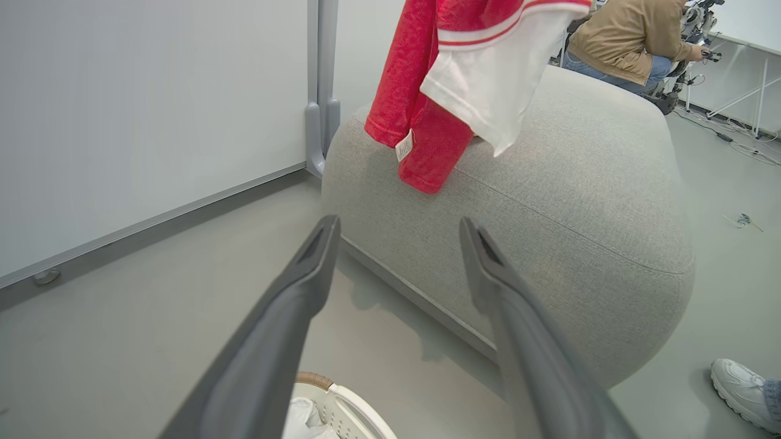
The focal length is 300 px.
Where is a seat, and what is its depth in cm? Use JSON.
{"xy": [550, 202], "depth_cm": 35.8}
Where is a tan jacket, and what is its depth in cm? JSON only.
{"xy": [622, 30], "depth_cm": 178.9}
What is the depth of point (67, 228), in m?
0.451
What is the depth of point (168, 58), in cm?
45.2
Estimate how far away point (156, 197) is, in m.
0.544
